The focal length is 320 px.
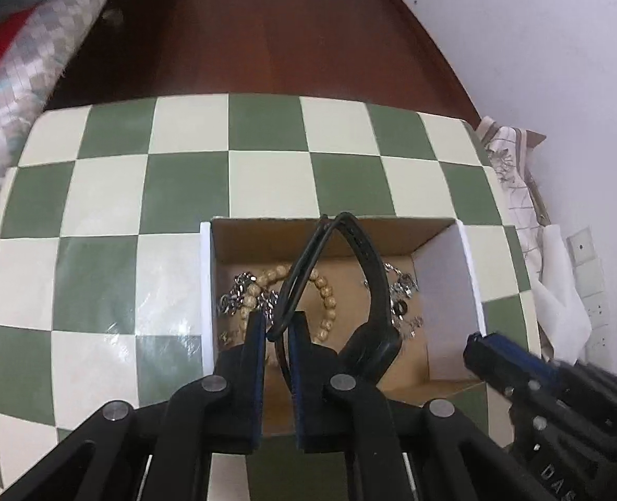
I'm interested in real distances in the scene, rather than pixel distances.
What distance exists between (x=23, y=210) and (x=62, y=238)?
61mm

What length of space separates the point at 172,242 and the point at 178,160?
7.8cm

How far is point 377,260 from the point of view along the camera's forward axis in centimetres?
13.6

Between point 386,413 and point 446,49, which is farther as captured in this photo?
point 446,49

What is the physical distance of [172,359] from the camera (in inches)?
8.16

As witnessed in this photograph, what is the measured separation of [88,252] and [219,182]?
12.7 cm

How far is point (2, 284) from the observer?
0.18 meters

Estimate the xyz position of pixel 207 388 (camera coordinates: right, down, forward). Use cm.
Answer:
(-2.4, 3.5, 7.2)

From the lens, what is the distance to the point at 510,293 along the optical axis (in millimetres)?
300

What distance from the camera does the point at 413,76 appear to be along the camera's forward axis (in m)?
1.11

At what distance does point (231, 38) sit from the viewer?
37.44 inches

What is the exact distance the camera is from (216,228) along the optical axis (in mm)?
184

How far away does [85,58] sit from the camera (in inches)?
30.97

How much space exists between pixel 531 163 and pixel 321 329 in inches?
36.14

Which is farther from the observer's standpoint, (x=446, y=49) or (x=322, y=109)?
(x=446, y=49)

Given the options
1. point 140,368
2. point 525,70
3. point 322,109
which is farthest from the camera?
point 525,70

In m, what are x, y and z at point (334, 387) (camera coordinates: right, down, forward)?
(0.007, 0.035, 0.077)

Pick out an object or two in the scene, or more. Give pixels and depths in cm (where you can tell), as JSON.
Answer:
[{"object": "green-and-cream checkered table", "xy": [188, 174], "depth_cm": 25.7}, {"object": "black wristband watch", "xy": [376, 294], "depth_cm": 13.3}, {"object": "open cardboard box", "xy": [376, 231]}]
